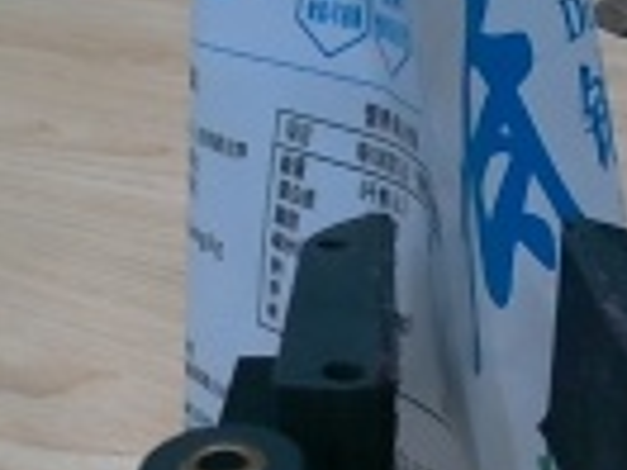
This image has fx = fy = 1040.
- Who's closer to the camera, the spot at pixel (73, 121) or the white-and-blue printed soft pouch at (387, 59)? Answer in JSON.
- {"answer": "white-and-blue printed soft pouch at (387, 59)"}
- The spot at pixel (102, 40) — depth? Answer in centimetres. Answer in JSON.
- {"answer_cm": 41.9}
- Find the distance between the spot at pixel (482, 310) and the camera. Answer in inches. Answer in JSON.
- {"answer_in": 3.9}
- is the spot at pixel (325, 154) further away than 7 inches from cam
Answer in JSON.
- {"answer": false}
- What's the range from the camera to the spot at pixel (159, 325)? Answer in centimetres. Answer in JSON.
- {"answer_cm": 26.6}
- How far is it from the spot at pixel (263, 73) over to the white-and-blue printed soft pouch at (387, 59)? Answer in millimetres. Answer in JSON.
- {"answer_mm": 15}
